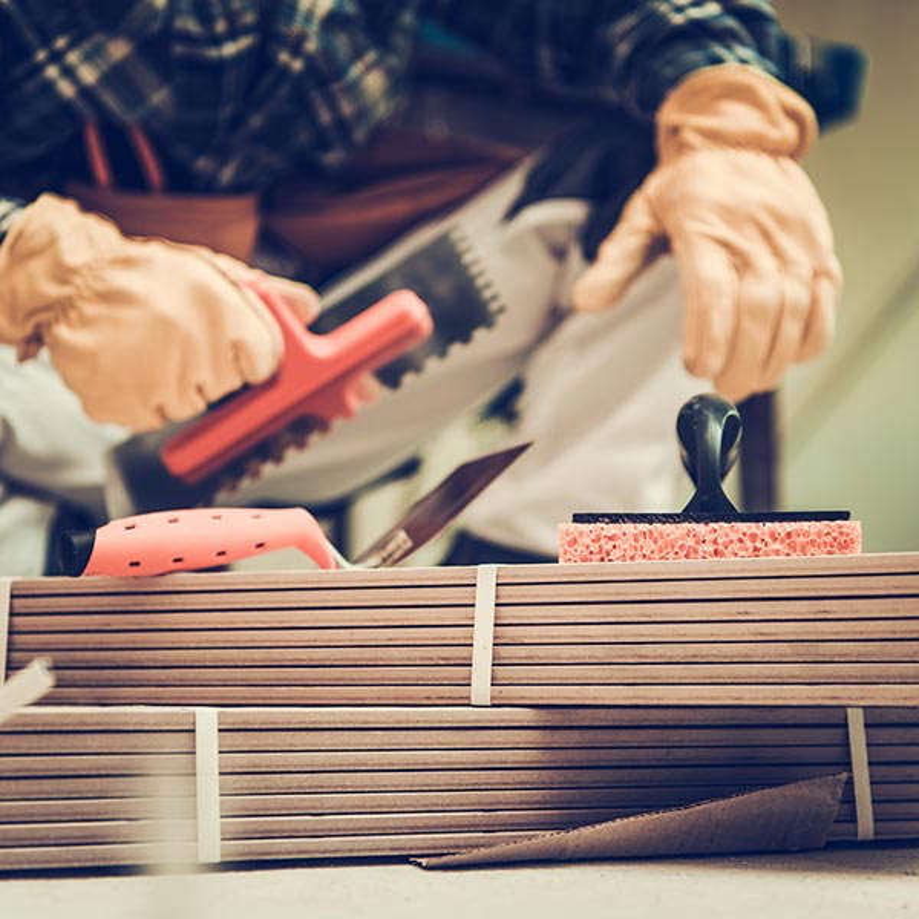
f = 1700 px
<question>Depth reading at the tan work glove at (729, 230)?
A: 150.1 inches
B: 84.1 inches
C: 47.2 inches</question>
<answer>C</answer>
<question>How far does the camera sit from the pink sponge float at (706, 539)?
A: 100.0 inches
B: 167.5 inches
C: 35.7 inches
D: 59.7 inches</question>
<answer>C</answer>
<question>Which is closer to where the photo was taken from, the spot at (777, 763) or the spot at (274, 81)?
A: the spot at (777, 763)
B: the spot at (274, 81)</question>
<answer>A</answer>
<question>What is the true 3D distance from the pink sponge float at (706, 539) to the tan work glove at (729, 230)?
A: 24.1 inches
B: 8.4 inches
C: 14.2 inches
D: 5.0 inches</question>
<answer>C</answer>
